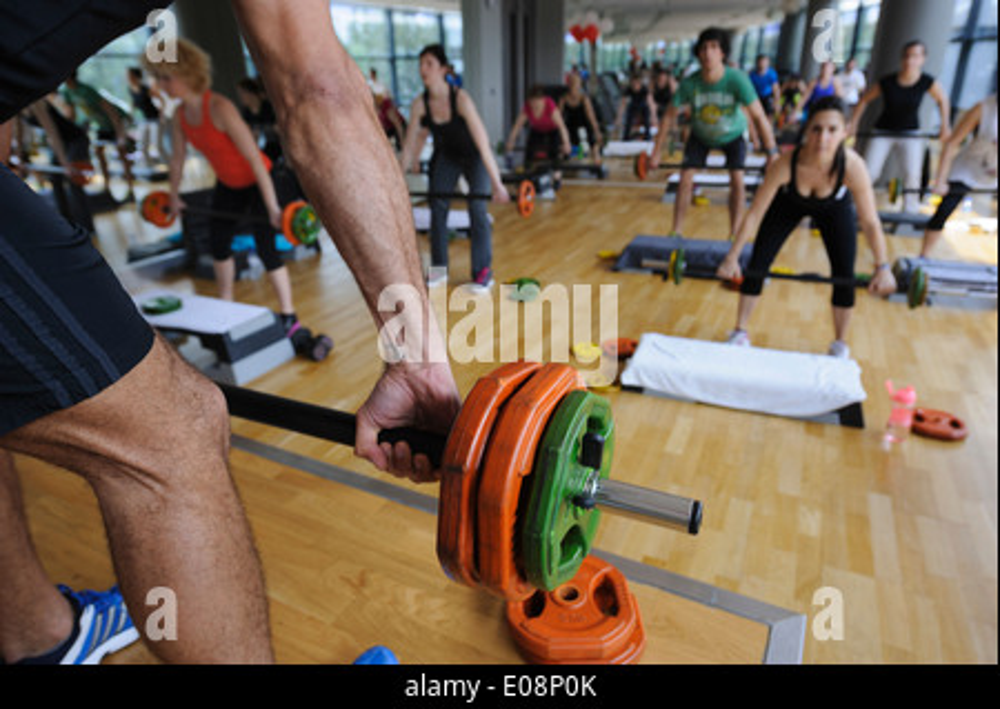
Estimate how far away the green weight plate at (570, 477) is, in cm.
57.7
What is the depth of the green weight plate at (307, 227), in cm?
250.6
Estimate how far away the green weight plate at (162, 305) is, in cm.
229.3
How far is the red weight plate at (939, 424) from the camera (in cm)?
187.5
